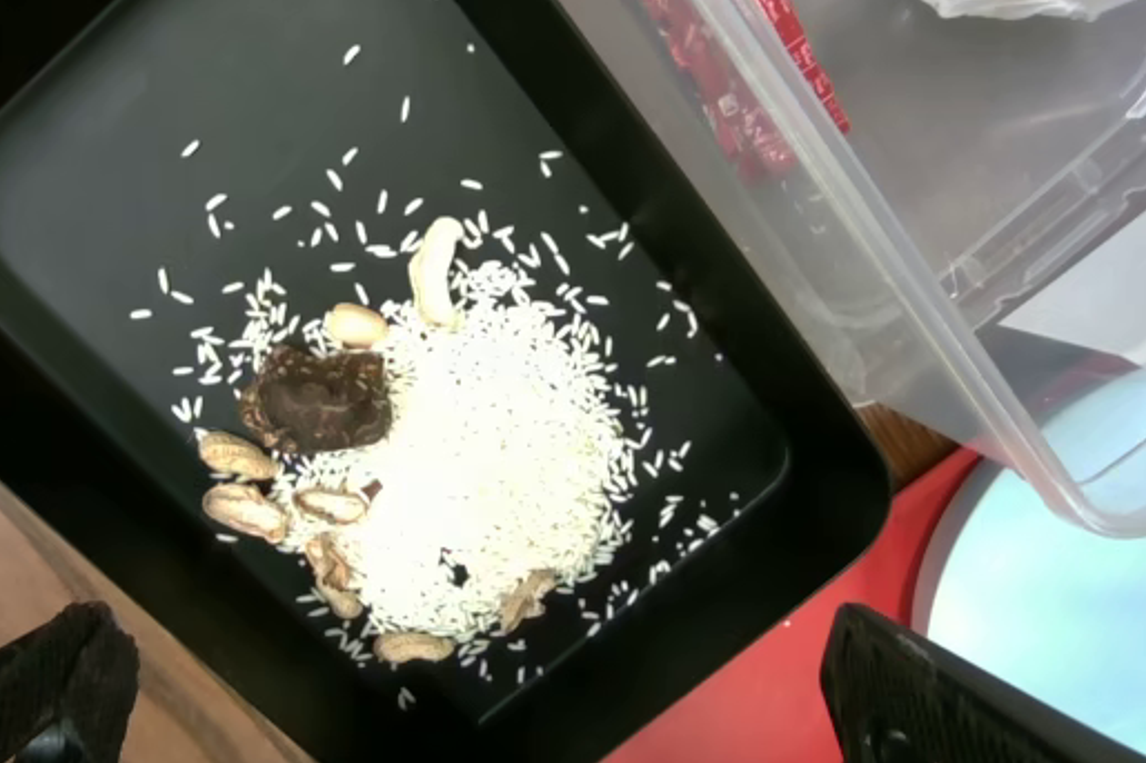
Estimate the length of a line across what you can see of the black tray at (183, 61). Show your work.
Actual span ≈ 18.8 cm
Edge pixels: (113, 576), (583, 50)
Apparent span = sqrt((583 - 113)^2 + (576 - 50)^2) = 705 px
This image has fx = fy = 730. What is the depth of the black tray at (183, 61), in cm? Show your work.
Distance = focal length * actual span / apparent span = 730 * 18.8 / 705 = 19.5 cm
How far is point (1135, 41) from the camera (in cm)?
22.6
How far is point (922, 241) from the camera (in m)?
0.234
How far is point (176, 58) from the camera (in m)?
0.202
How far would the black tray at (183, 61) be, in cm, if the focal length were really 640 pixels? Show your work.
Distance = focal length * actual span / apparent span = 640 * 18.8 / 705 = 17.1 cm
